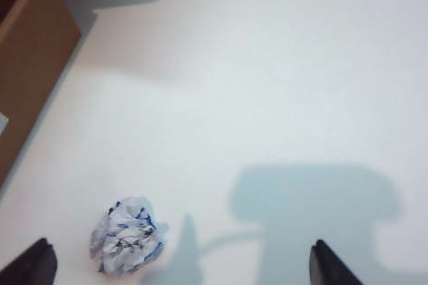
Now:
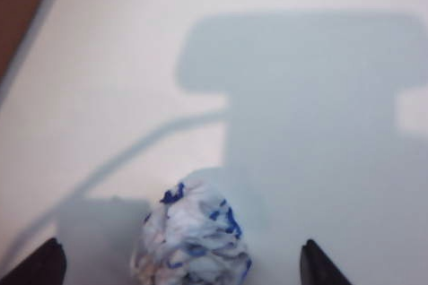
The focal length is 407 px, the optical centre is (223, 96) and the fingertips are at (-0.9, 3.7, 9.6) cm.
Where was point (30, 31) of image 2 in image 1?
[30, 135]
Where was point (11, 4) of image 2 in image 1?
[21, 118]
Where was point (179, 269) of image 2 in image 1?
[114, 238]
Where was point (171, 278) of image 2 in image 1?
[110, 244]
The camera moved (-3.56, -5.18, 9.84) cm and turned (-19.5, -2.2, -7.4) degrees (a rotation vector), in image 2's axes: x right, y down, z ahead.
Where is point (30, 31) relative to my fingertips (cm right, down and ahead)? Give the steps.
Same point in image 1: (30, 135)
Lens distortion: small
With the camera's turn undone = (30, 135) rotated by (19.5, 2.2, 7.4) degrees = (48, -30)
Shift in y = -30 - 31 = -61 px
Pixels from centre = -30 - 96 = -126 px
Depth = (focal length · move down - pixels from centre · move ahead) / shift = (407 · (-5.18) - (-126) · 9.84) / (-61) = (-2108.26 - (-1239.84)) / (-61) = -868.42 / (-61) = 14.2 cm
Right of the camera = (x - centre x) · depth / focal length = (30 - 223) · 14.2 / 407 = -6.7 cm
Down from the camera = (y - centre y) · depth / focal length = (31 - 96) · 14.2 / 407 = -2.3 cm
From the fingertips = (right, down, depth) - fingertips = (-6.7, -2.3, 14.2) - (-0.9, 3.7, 9.6) = (-5.8, -6.0, 4.6) cm
Between the fingers? no
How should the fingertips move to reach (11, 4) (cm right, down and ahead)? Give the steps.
Same point in image 1: (21, 118)
Lens distortion: small
With the camera's turn undone = (21, 118) rotated by (19.5, 2.2, 7.4) degrees = (38, -49)
Shift in y = -49 - 4 = -53 px
Pixels from centre = -49 - 96 = -145 px
Depth = (focal length · move down - pixels from centre · move ahead) / shift = (407 · (-5.18) - (-145) · 9.84) / (-53) = (-2108.26 - (-1426.8)) / (-53) = -681.46 / (-53) = 12.9 cm
Right of the camera = (x - centre x) · depth / focal length = (11 - 223) · 12.9 / 407 = -6.7 cm
Down from the camera = (y - centre y) · depth / focal length = (4 - 96) · 12.9 / 407 = -2.9 cm
From the fingertips = (right, down, depth) - fingertips = (-6.7, -2.9, 12.9) - (-0.9, 3.7, 9.6) = (-5.8, -6.6, 3.3) cm
Between the fingers? no
